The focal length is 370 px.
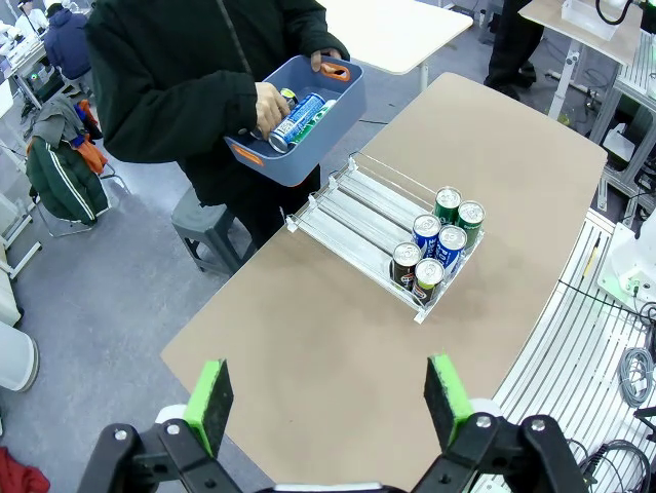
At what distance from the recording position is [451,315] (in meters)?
0.711

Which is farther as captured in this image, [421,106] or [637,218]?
[637,218]

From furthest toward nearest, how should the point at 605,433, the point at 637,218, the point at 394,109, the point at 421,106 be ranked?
1. the point at 394,109
2. the point at 637,218
3. the point at 421,106
4. the point at 605,433

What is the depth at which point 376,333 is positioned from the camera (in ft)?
2.353

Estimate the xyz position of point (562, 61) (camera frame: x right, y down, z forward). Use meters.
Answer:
(2.041, -1.623, 2.477)

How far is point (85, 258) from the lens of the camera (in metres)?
2.056

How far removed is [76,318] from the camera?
1836mm

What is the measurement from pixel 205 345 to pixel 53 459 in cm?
172.5

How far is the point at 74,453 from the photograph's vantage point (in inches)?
55.81

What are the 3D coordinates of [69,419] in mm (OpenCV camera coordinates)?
(-1430, 951, 1519)

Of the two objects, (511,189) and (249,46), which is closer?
(249,46)

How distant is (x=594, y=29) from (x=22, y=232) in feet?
13.327

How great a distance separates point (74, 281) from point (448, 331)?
2.265m

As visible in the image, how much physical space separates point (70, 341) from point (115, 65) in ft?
6.172

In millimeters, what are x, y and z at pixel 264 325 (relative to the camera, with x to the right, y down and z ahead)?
(-134, 165, 758)

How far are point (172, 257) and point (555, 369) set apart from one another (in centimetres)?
189.0

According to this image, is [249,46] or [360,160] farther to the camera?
[360,160]

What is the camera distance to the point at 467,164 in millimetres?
892

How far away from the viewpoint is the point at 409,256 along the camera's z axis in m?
0.652

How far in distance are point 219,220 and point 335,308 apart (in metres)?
0.931

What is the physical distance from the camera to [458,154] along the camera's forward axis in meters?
0.910

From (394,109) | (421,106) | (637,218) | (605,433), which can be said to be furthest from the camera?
(394,109)

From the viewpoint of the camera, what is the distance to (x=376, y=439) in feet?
2.017
